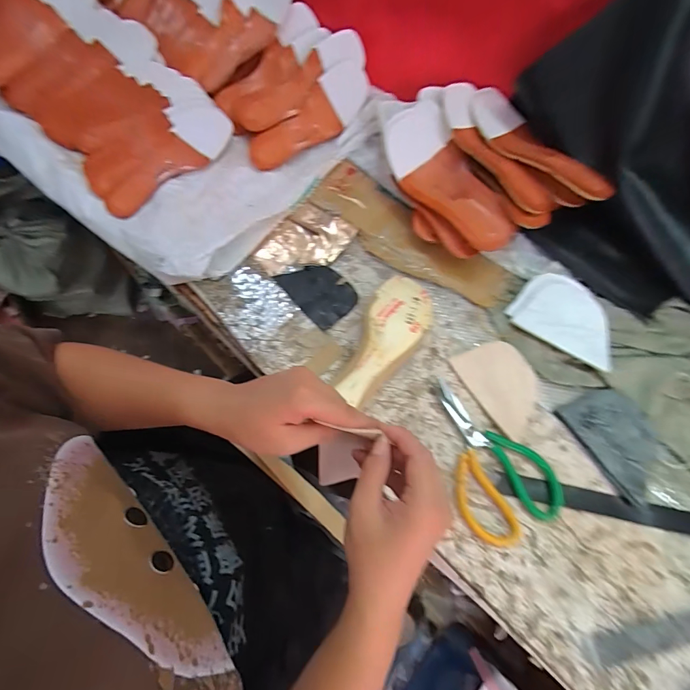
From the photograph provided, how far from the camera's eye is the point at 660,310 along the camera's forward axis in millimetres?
512

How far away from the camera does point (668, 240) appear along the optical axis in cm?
48.5

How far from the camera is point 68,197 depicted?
571 millimetres

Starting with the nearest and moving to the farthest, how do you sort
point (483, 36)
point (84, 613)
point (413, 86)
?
point (84, 613), point (483, 36), point (413, 86)

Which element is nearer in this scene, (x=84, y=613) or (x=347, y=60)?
(x=84, y=613)

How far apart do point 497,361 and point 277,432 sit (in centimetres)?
31.7

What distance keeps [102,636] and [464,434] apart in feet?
1.24

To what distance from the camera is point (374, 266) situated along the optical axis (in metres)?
0.55

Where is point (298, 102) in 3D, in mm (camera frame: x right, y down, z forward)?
(-80, -404, 623)

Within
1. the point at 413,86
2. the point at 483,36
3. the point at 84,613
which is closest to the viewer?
the point at 84,613

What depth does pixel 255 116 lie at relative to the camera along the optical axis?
626 mm

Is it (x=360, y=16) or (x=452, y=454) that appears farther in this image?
(x=360, y=16)

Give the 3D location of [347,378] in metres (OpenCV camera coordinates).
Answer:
(0.002, 0.043, 0.457)

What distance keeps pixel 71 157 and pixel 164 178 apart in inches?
7.36

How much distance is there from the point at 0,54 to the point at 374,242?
2.532 feet

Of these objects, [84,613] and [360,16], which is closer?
[84,613]

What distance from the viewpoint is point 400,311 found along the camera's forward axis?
49.2cm

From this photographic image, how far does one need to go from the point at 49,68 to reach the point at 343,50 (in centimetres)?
53.0

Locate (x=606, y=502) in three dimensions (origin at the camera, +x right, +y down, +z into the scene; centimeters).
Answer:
(29.4, 17.8, 42.3)

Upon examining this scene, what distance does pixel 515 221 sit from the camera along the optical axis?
511mm

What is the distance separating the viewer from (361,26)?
60.5cm

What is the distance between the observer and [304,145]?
24.90 inches

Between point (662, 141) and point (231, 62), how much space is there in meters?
0.69
